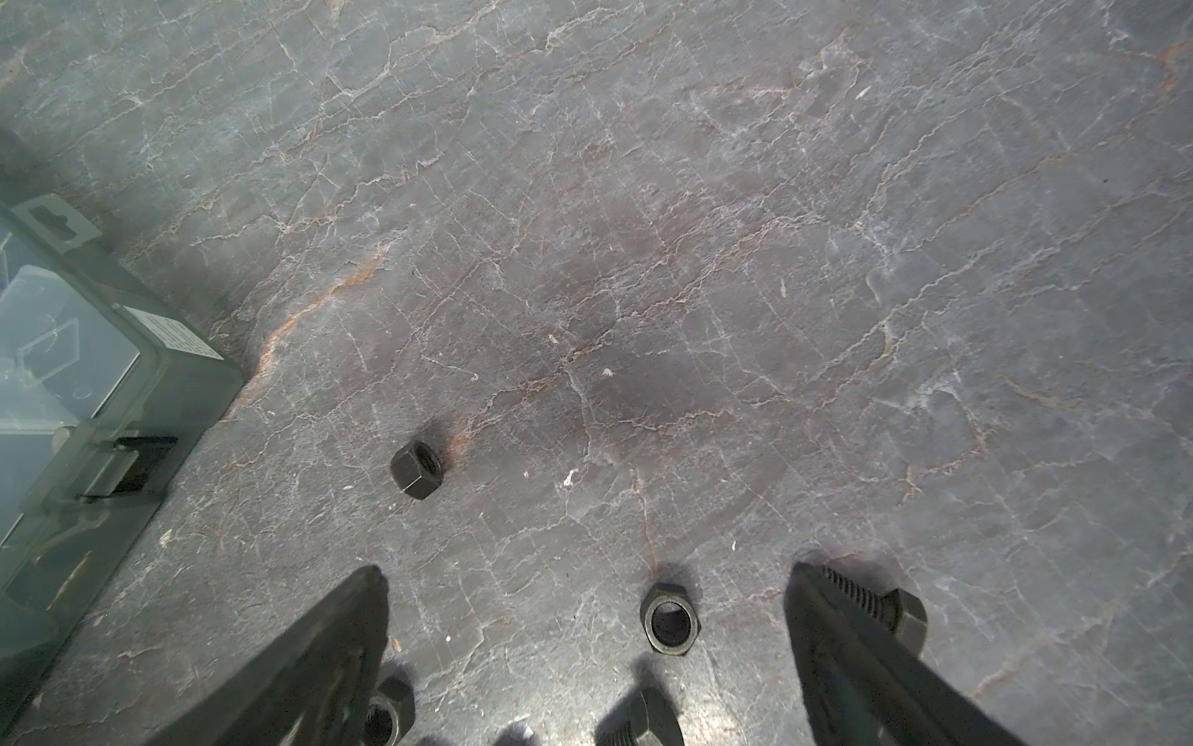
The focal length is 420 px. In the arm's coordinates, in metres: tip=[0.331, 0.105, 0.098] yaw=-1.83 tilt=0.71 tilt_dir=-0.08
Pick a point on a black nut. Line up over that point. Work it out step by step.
Black nut: pixel (670, 620)
Where the gripper would land: (612, 532)
Error right in the image: about 0.023 m
Error up in the image: about -0.030 m
Image right, in the arm's axes = (cos(yaw), sin(yaw)) = (cos(-1.83), sin(-1.83)) = (-0.256, -0.967)
Image up, in the arm's axes = (-sin(yaw), cos(yaw)) = (0.967, -0.256)
Move = error right * image right + error up * image up = 0.023 * (-0.256, -0.967) + (-0.030) * (0.967, -0.256) = (-0.035, -0.015) m
Goal = tip + move = (0.331, 0.105) + (-0.035, -0.015) = (0.296, 0.090) m
Length of the move = sqrt((-0.035)^2 + (-0.015)^2) = 0.038 m
Lined up before moving (within 0.02 m)? 0.038 >= 0.02, so no
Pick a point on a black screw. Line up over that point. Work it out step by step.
Black screw: pixel (890, 607)
Where the gripper would land: (612, 532)
Error right in the image: about 0.100 m
Error up in the image: about -0.020 m
Image right, in the arm's axes = (cos(yaw), sin(yaw)) = (cos(-1.83), sin(-1.83)) = (-0.256, -0.967)
Image up, in the arm's axes = (-sin(yaw), cos(yaw)) = (0.967, -0.256)
Move = error right * image right + error up * image up = 0.100 * (-0.256, -0.967) + (-0.020) * (0.967, -0.256) = (-0.045, -0.092) m
Goal = tip + move = (0.331, 0.105) + (-0.045, -0.092) = (0.286, 0.013) m
Length of the move = sqrt((-0.045)^2 + (-0.092)^2) = 0.102 m
Lined up before moving (within 0.02 m)? 0.102 >= 0.02, so no
